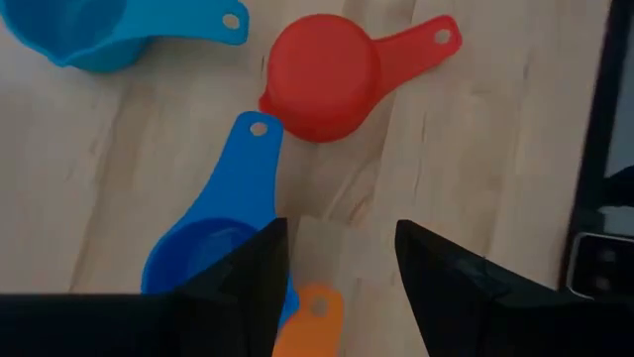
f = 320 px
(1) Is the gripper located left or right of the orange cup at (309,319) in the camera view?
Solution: Right.
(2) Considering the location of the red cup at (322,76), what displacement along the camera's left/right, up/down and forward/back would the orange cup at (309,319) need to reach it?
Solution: Right: 0.8 cm, then up: 14.7 cm, then back: 2.8 cm.
